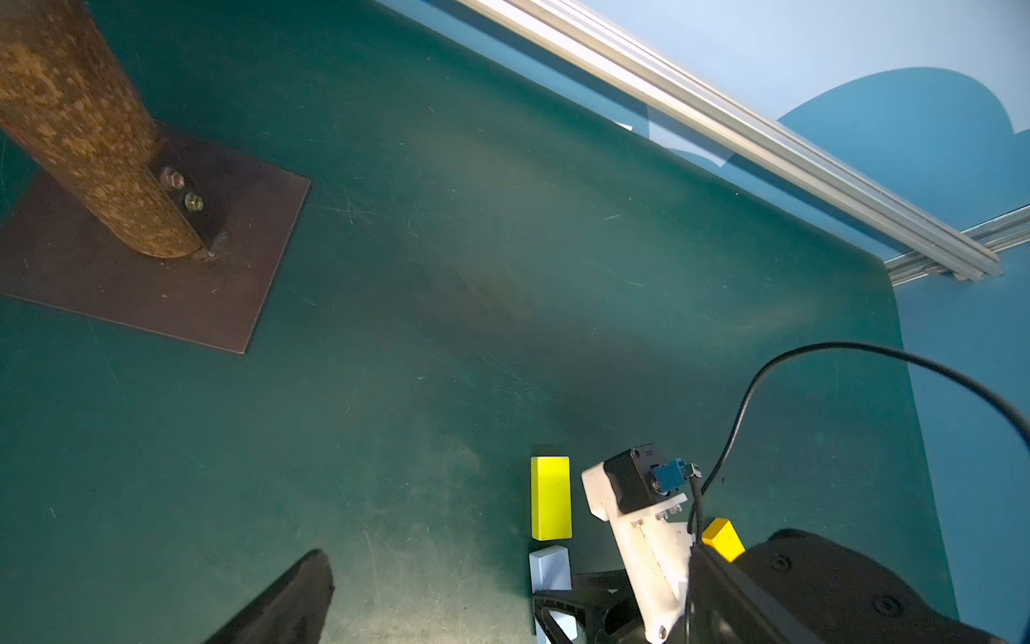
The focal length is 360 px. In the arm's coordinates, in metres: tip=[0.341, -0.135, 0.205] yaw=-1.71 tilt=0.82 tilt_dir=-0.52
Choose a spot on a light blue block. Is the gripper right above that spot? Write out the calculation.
Light blue block: at (550, 566)
Spot straight below the gripper: (415, 483)
Error right in the image ≈ 0.103 m
Error up in the image ≈ -0.057 m
Image right, in the arm's axes = (cos(yaw), sin(yaw)) = (cos(-1.71), sin(-1.71)) = (-0.139, -0.990)
Image up, in the arm's axes = (-sin(yaw), cos(yaw)) = (0.990, -0.139)
Move = error right × image right + error up × image up = 0.103 × (-0.139, -0.990) + (-0.057) × (0.990, -0.139) = (-0.071, -0.094) m
New position = tip + move = (0.341, -0.135) + (-0.071, -0.094) = (0.270, -0.229) m
Distance to move = √((-0.071)² + (-0.094)²) = 0.118 m
Lined up (within 0.02 m)? 0.118 ≥ 0.02, so no
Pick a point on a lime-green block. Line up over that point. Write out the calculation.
Lime-green block: at (550, 497)
Spot straight below the gripper: (415, 483)
Error right in the image ≈ 0.104 m
Error up in the image ≈ -0.012 m
Image right, in the arm's axes = (cos(yaw), sin(yaw)) = (cos(-1.71), sin(-1.71)) = (-0.139, -0.990)
Image up, in the arm's axes = (-sin(yaw), cos(yaw)) = (0.990, -0.139)
Move = error right × image right + error up × image up = 0.104 × (-0.139, -0.990) + (-0.012) × (0.990, -0.139) = (-0.026, -0.101) m
New position = tip + move = (0.341, -0.135) + (-0.026, -0.101) = (0.315, -0.236) m
Distance to move = √((-0.026)² + (-0.101)²) = 0.104 m
Lined up to begin with (within 0.02 m)? 0.104 ≥ 0.02, so no
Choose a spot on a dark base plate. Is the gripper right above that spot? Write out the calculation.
Dark base plate: at (139, 280)
Spot straight below the gripper: (415, 483)
Error right in the image ≈ -0.183 m
Error up in the image ≈ 0.123 m
Image right, in the arm's axes = (cos(yaw), sin(yaw)) = (cos(-1.71), sin(-1.71)) = (-0.139, -0.990)
Image up, in the arm's axes = (-sin(yaw), cos(yaw)) = (0.990, -0.139)
Move = error right × image right + error up × image up = -0.183 × (-0.139, -0.990) + 0.123 × (0.990, -0.139) = (0.147, 0.164) m
New position = tip + move = (0.341, -0.135) + (0.147, 0.164) = (0.488, 0.029) m
Distance to move = √(0.147² + 0.164²) = 0.220 m
Lined up (within 0.02 m)? 0.220 ≥ 0.02, so no
